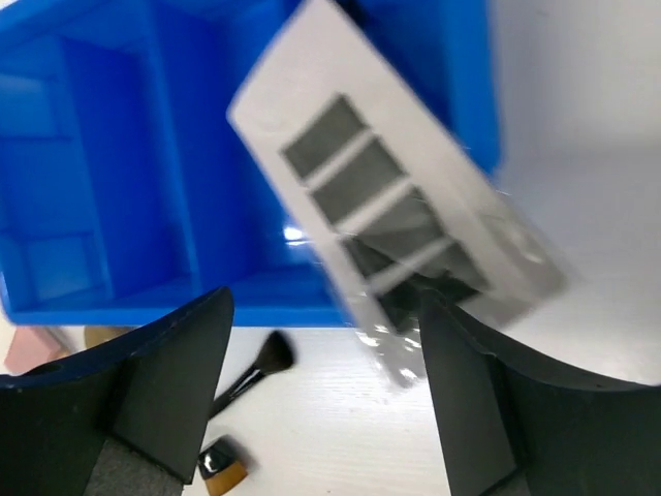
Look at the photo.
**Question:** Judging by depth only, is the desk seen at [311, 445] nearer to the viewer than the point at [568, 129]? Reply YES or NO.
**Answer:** NO

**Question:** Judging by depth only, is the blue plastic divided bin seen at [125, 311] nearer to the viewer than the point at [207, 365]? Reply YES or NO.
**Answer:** NO

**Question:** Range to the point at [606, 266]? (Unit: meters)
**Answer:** approx. 0.212 meters

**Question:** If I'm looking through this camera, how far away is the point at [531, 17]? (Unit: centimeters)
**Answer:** approx. 20.5 centimeters

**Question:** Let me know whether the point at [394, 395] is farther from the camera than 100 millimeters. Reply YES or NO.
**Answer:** YES

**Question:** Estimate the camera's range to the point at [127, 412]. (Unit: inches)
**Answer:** approx. 3.1 inches

